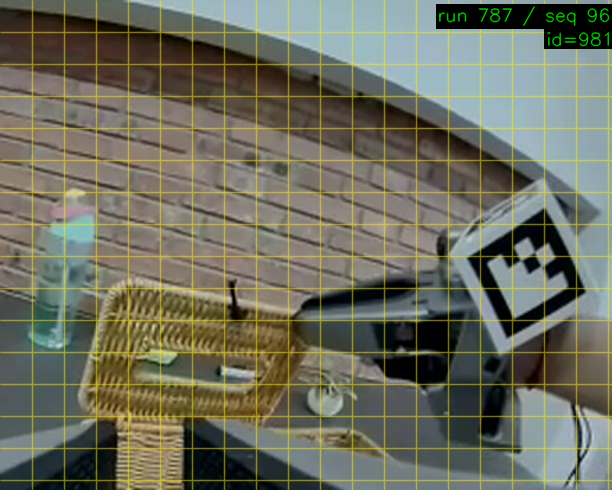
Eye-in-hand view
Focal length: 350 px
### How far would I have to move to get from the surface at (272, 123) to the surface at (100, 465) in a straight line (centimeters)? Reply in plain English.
As the crow flies, the surface at (272, 123) to the surface at (100, 465) is 81.5 centimeters.

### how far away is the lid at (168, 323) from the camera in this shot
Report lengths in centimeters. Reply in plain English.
The lid at (168, 323) appears at a camera distance of 22.9 centimeters.

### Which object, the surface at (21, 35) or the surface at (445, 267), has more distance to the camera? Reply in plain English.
As for the surface at (21, 35) and the surface at (445, 267), the farther away is the surface at (21, 35).

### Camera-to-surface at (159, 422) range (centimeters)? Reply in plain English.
The image puts the surface at (159, 422) at a depth of 25.1 centimeters.

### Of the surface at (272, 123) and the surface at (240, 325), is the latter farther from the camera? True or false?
False.

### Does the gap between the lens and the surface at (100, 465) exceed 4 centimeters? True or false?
True.

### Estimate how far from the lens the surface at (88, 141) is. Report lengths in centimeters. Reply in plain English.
The surface at (88, 141) sits 65.0 centimeters from the camera.

